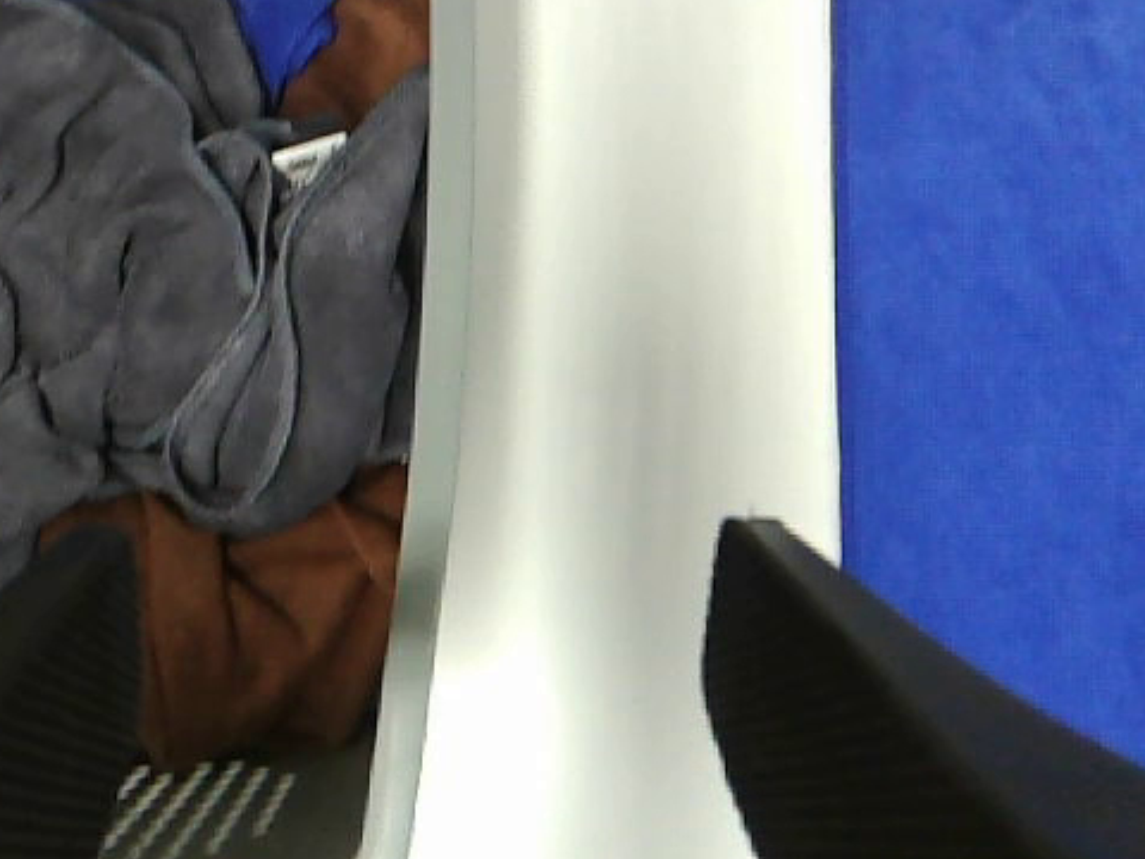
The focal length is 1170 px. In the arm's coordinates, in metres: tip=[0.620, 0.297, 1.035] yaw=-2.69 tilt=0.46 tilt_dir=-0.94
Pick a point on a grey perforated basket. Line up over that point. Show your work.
Grey perforated basket: pixel (234, 838)
Spot straight below the gripper: (456, 505)
Gap right in the picture ≈ -0.059 m
Gap up in the picture ≈ -0.092 m
Picture right, in the arm's axes = (cos(yaw), sin(yaw)) = (cos(-2.69), sin(-2.69)) = (-0.900, -0.436)
Picture up, in the arm's axes = (-sin(yaw), cos(yaw)) = (0.436, -0.900)
Move = gap right * picture right + gap up * picture up = -0.059 * (-0.900, -0.436) + (-0.092) * (0.436, -0.900) = (0.013, 0.109) m
New position = tip + move = (0.620, 0.297) + (0.013, 0.109) = (0.633, 0.406) m
Distance to move = sqrt(0.013^2 + 0.109^2) = 0.110 m
Lined up before the move (within 0.02 m)? 0.110 >= 0.02, so no
